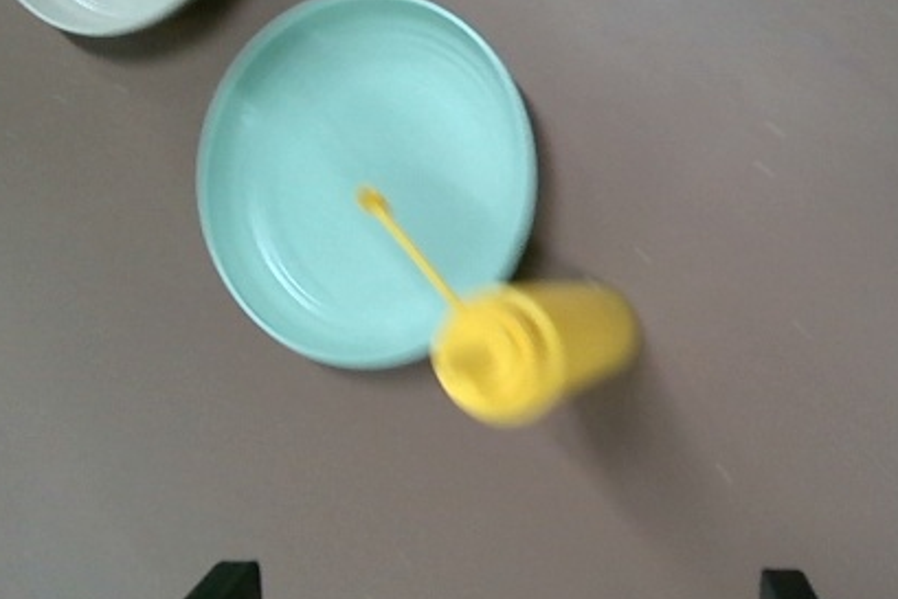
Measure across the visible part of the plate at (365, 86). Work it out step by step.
True size ≈ 19.7 cm
Opposite edges: (237, 296), (491, 50)
Size in pixels = sqrt((491 - 237)^2 + (296 - 50)^2) = 354 px
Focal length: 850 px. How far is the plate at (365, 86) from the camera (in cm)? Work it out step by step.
Depth = focal length * true size / size in pixels = 850 * 19.7 / 354 = 47.3 cm
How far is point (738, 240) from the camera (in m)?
0.418
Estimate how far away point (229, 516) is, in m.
0.503
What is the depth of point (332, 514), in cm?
48.3
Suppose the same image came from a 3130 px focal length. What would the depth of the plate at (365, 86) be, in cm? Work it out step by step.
Depth = focal length * true size / size in pixels = 3130 * 19.7 / 354 = 174.2 cm
